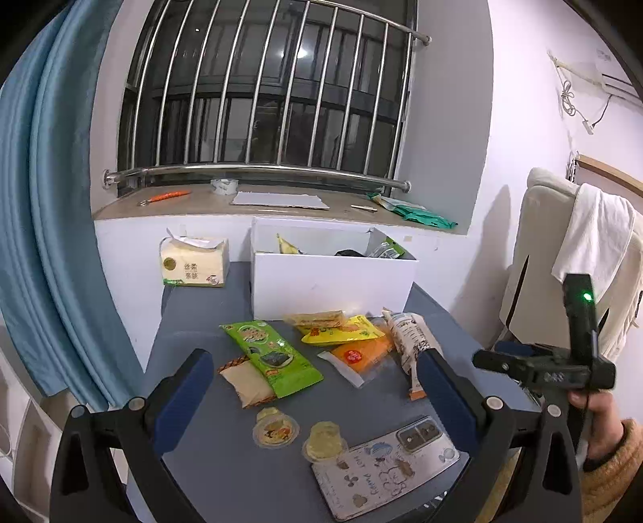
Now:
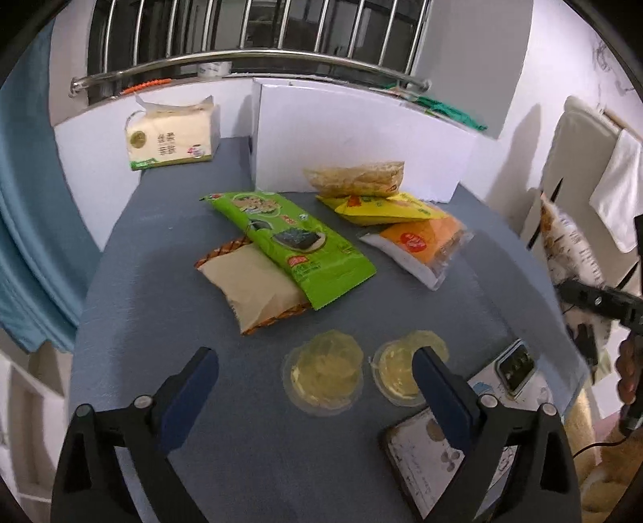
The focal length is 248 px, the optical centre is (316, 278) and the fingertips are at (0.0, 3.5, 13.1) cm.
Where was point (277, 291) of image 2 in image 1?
[261, 388]
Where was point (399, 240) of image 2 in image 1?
[343, 356]
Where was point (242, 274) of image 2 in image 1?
[243, 378]
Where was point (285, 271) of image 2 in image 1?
[265, 378]
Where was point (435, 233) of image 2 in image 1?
[372, 348]
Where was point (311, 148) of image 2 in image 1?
[289, 294]
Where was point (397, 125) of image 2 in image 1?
[348, 273]
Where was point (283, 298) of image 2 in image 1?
[264, 392]
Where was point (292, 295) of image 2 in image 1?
[268, 391]
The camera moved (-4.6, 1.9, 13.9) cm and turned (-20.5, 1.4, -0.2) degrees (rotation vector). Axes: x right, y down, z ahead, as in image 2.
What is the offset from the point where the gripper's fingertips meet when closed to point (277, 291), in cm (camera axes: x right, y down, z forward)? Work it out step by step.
In image 1: (261, 388)
Lens distortion: too large to triangulate
Depth: about 14.2 cm
Right of the camera = (x - centre x) * depth / focal length = (277 - 316) * 14.2 / 248 = -2.2 cm
Down from the camera = (y - centre y) * depth / focal length = (291 - 278) * 14.2 / 248 = 0.7 cm
Offset = (right, down, depth) - fingertips = (-2.2, 0.7, 14.2) - (0.0, 3.5, 13.1) = (-2.2, -2.8, 1.1) cm
Between the fingers? no
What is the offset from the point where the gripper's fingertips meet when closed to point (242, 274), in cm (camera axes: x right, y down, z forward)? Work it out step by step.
In image 1: (243, 378)
Lens distortion: too large to triangulate
Depth: about 14.9 cm
Right of the camera: about -4.6 cm
Down from the camera: about -0.3 cm
Offset = (right, down, depth) - fingertips = (-4.6, -0.3, 14.9) - (0.0, 3.5, 13.1) = (-4.6, -3.8, 1.8) cm
Between the fingers? no
